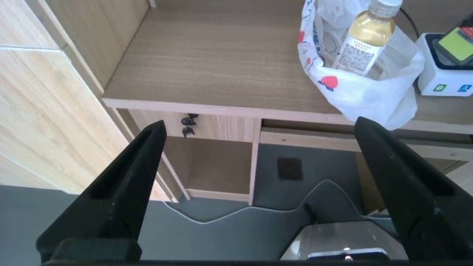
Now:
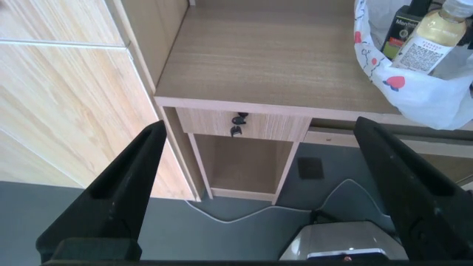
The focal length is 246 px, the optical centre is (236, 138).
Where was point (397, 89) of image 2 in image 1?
[332, 89]
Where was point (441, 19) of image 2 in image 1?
[369, 20]
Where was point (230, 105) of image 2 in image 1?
[177, 106]
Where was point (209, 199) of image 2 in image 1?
[186, 199]
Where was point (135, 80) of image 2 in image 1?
[79, 82]
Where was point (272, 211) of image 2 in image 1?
[250, 212]
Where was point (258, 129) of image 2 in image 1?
[212, 130]
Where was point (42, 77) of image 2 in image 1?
out of view
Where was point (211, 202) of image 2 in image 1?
[188, 203]
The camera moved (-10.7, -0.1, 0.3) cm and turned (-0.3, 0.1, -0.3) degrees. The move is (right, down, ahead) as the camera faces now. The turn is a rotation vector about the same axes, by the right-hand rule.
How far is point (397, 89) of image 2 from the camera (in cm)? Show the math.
Match in image 1: (332, 89)
Lens distortion: small
Corrected for the turn = (332, 89) rotated by (0.3, -0.1, 0.3) degrees = (332, 88)
Disparity in x = 332 - 397 = -65 px
Pixels from centre = 332 - 236 = 96 px
Depth = (focal length * move right - pixels from centre * move ahead) / disparity = (246 * (-10.7) - 96 * 0.3) / (-65) = (-2632.2 - 28.8) / (-65) = -2661 / (-65) = 40.9 cm
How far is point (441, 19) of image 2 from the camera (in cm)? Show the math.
Match in image 1: (369, 20)
Lens distortion: small
Corrected for the turn = (369, 20) rotated by (0.3, -0.1, 0.3) degrees = (369, 19)
Disparity in x = 369 - 441 = -72 px
Pixels from centre = 369 - 236 = 133 px
Depth = (focal length * move right - pixels from centre * move ahead) / disparity = (246 * (-10.7) - 133 * 0.3) / (-72) = (-2632.2 - 39.9) / (-72) = -2672.1 / (-72) = 37.1 cm
